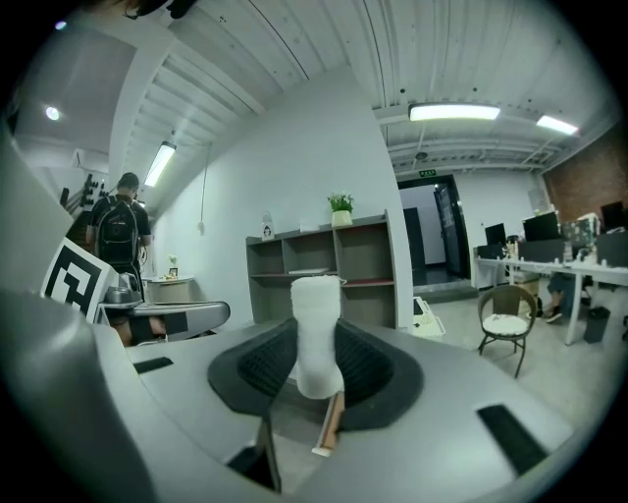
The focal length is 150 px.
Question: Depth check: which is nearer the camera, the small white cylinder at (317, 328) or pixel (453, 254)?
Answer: small white cylinder at (317, 328)

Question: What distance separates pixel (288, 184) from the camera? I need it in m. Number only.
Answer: 0.958

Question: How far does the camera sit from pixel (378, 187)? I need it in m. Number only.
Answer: 0.728

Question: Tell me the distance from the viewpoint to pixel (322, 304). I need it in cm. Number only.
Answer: 10.5

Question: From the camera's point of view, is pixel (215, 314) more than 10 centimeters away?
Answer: yes

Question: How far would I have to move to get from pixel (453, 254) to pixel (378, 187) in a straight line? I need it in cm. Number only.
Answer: 353.3

